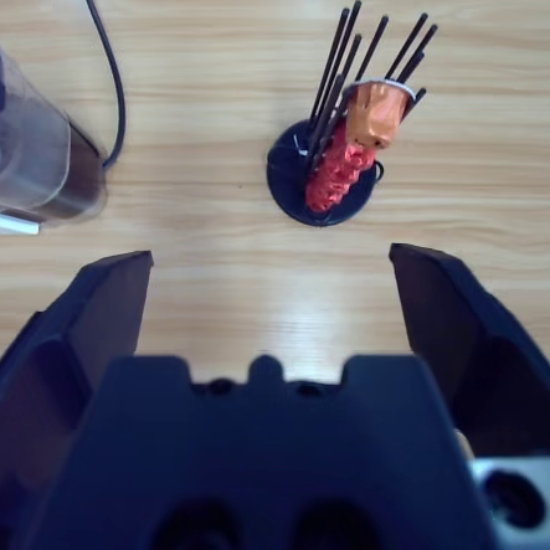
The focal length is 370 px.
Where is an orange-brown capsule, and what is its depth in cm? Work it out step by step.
Location: (376, 103)
Endpoints: (347, 104), (400, 120)
Span in the image = √((400 − 347)² + (120 − 104)²) = 55 px
True span ≈ 2.7 cm
Depth = focal length × true span / span in the image = 370 × 2.7 / 55 = 18.2 cm
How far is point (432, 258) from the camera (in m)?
0.100
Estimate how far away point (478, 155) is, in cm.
38.5
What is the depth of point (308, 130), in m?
0.364
